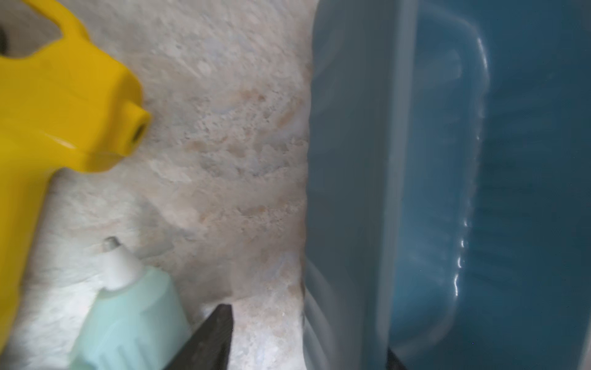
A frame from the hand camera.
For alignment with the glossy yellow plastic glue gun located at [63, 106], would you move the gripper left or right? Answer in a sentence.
Relative to the end effector, the glossy yellow plastic glue gun located at [63, 106] falls on the left.
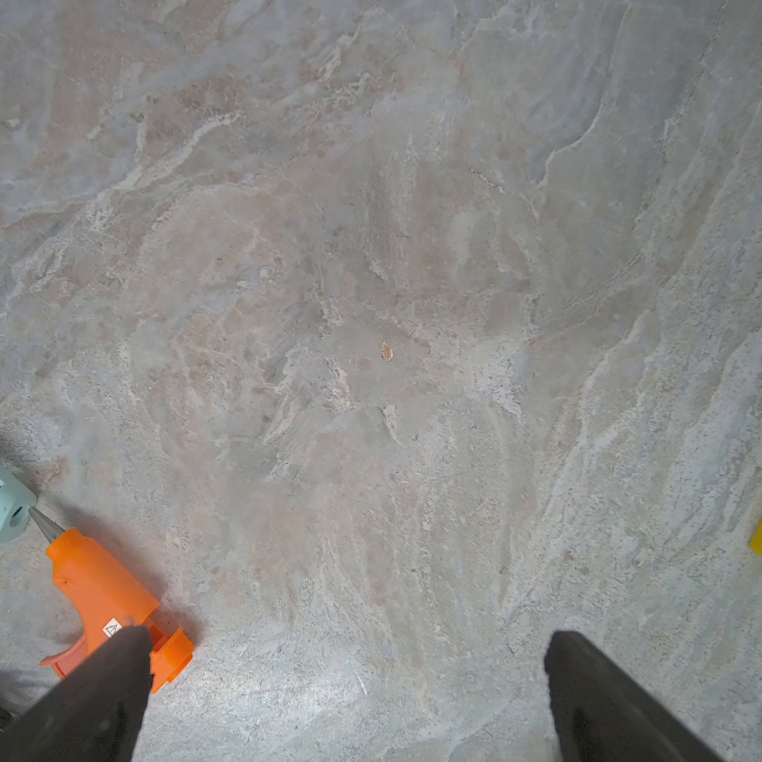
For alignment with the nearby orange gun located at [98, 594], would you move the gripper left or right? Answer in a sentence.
Relative to the end effector, the nearby orange gun located at [98, 594] falls on the left.
